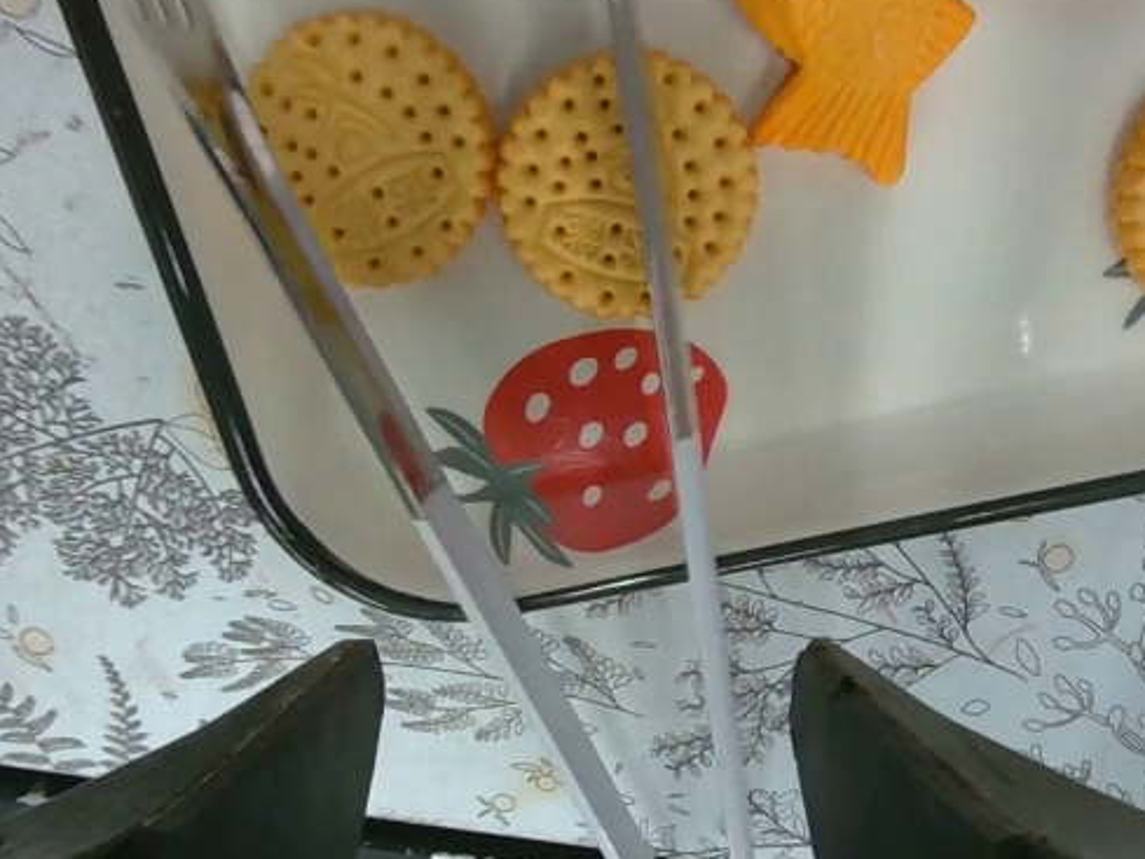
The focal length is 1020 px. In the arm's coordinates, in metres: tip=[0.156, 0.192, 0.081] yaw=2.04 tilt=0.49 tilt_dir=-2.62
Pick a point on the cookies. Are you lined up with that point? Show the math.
Cookies: pixel (371, 141)
Going straight down, the gripper lands at: (595, 490)
Gap right in the picture ~ -0.040 m
Gap up in the picture ~ 0.071 m
Picture right, in the arm's axes = (cos(yaw), sin(yaw)) = (cos(2.04), sin(2.04)) = (-0.452, 0.892)
Picture up, in the arm's axes = (-sin(yaw), cos(yaw)) = (-0.892, -0.452)
Move = gap right * picture right + gap up * picture up = -0.040 * (-0.452, 0.892) + 0.071 * (-0.892, -0.452) = (-0.045, -0.068) m
Goal = tip + move = (0.156, 0.192) + (-0.045, -0.068) = (0.111, 0.124) m
Distance to move = sqrt((-0.045)**2 + (-0.068)**2) = 0.082 m
Lined up (within 0.02 m)? 0.082 >= 0.02, so no
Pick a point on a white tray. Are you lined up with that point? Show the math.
White tray: pixel (991, 340)
Going straight down, the gripper lands at: (595, 490)
Gap right in the picture ~ 0.081 m
Gap up in the picture ~ 0.032 m
Picture right, in the arm's axes = (cos(yaw), sin(yaw)) = (cos(2.04), sin(2.04)) = (-0.452, 0.892)
Picture up, in the arm's axes = (-sin(yaw), cos(yaw)) = (-0.892, -0.452)
Move = gap right * picture right + gap up * picture up = 0.081 * (-0.452, 0.892) + 0.032 * (-0.892, -0.452) = (-0.065, 0.058) m
Goal = tip + move = (0.156, 0.192) + (-0.065, 0.058) = (0.091, 0.250) m
Distance to move = sqrt((-0.065)**2 + 0.058**2) = 0.087 m
Lined up (within 0.02 m)? 0.087 >= 0.02, so no
